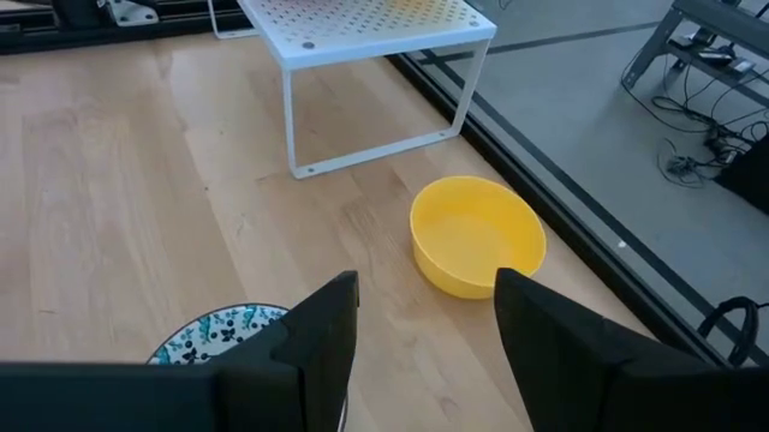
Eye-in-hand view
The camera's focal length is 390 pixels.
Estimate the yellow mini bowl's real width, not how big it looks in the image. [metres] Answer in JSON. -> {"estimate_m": 0.115}
